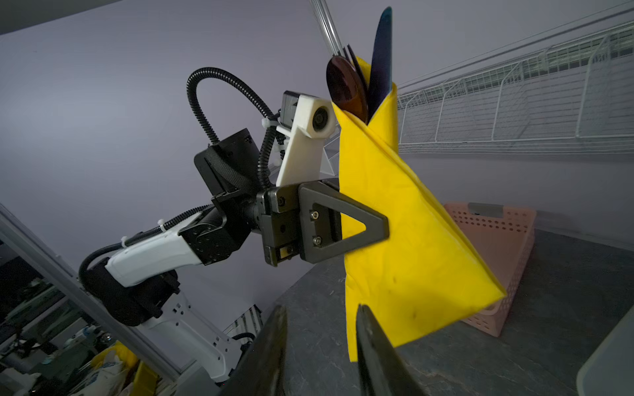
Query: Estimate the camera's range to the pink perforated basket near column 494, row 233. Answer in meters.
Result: Depth: 0.601 meters.
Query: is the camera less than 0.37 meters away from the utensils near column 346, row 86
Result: Yes
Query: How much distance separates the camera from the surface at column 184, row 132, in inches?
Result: It's roughly 26.1 inches from the lens.
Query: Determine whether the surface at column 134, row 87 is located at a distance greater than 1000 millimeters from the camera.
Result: No
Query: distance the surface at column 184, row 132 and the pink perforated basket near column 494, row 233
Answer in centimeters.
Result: Somewhere around 92.1 centimeters.
